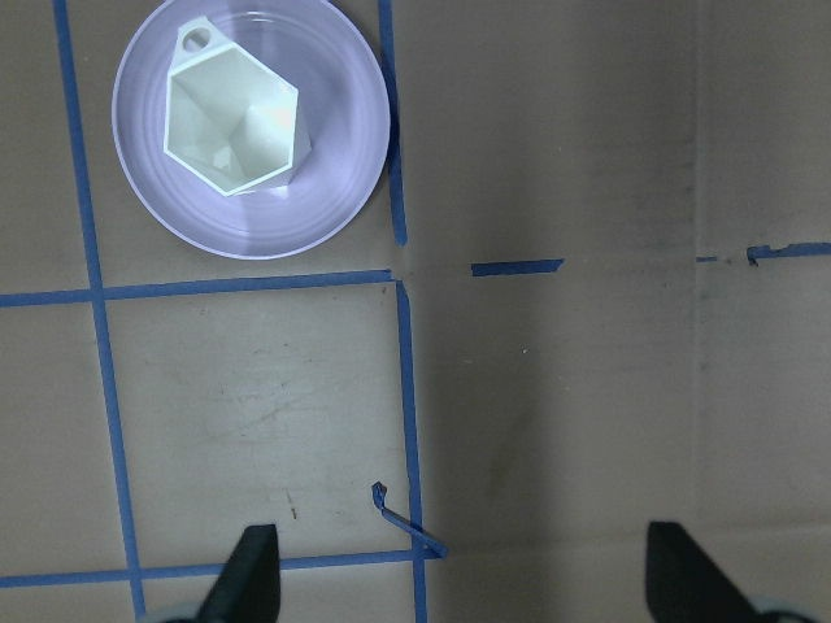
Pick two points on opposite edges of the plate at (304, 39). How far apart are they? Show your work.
Physical span ≈ 20.0 cm
Edge pixels: (113, 129), (388, 129)
Span in pixels = 388 − 113 = 275 px
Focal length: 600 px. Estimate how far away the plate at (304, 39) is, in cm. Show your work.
Depth = focal length × physical span ÷ span in pixels = 600 × 20.0 ÷ 275 = 43.6 cm
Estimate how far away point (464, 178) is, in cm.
46.8
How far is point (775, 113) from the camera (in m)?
0.467
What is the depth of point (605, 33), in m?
0.455
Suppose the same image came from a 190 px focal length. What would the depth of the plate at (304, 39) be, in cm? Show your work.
Depth = focal length × physical span ÷ span in pixels = 190 × 20.0 ÷ 275 = 13.8 cm
